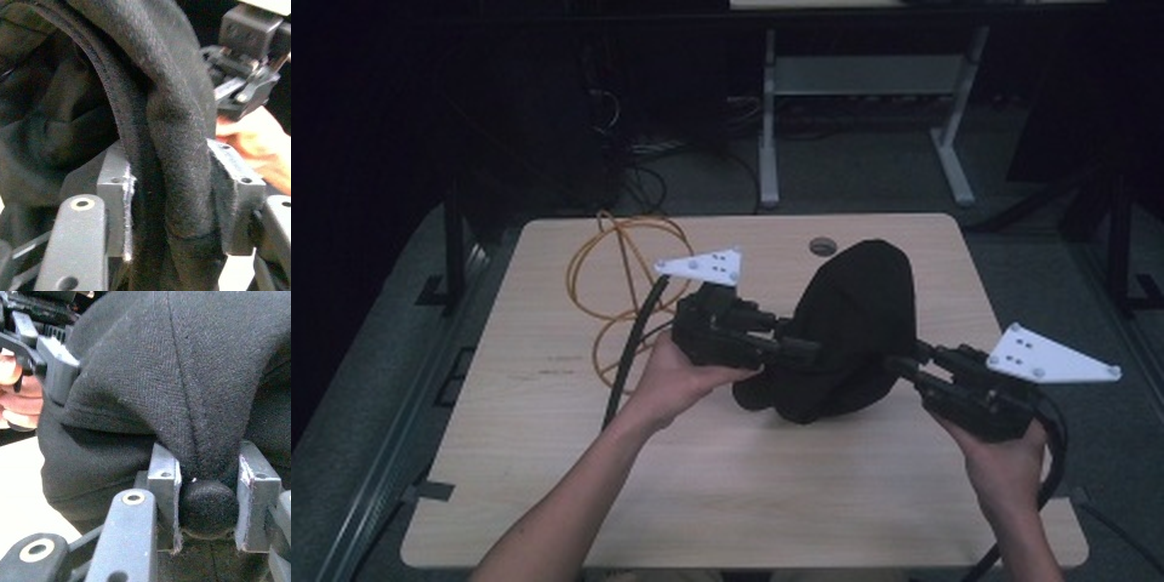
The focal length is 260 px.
Prompt: Can you tell how far the small button at [206, 503] is from the camera, in mm? Answer in JSON.
Response: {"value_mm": 79}

Prompt: how about point [238, 397], is it farther than 40 mm from the camera
Answer in JSON.
Response: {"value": true}

Prompt: How far off is point [31, 463] from whoever took this picture, in mm? Answer in JSON.
Response: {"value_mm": 525}

Prompt: Who's closer to the camera, point [35, 450] or point [223, 354]? Answer in JSON.
Response: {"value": "point [223, 354]"}

